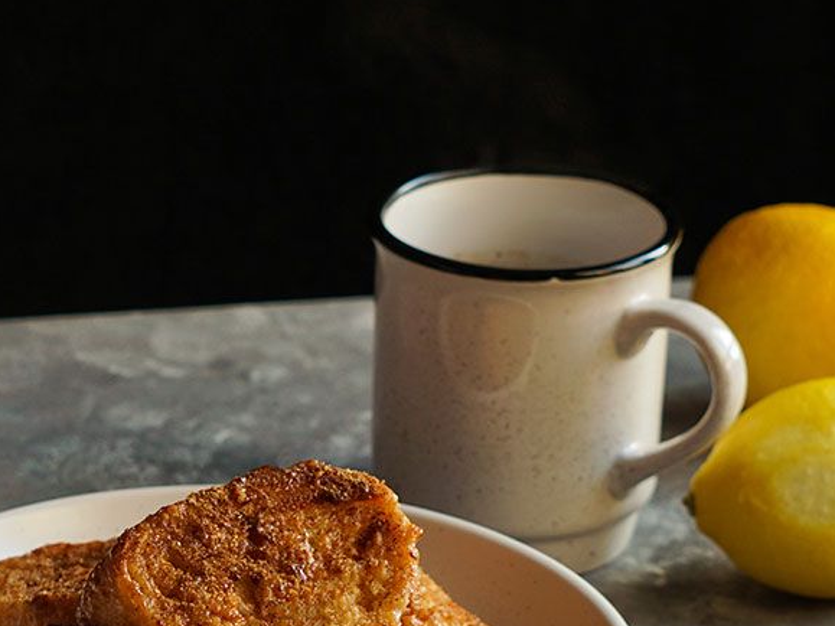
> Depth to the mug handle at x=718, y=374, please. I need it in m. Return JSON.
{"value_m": 0.781}
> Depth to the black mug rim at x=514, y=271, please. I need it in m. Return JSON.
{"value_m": 0.770}
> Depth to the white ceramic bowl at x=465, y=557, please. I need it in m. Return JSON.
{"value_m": 0.752}
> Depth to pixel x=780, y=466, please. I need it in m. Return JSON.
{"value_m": 0.773}
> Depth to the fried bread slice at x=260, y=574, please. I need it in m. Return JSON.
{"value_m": 0.663}
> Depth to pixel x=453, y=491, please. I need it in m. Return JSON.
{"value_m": 0.802}
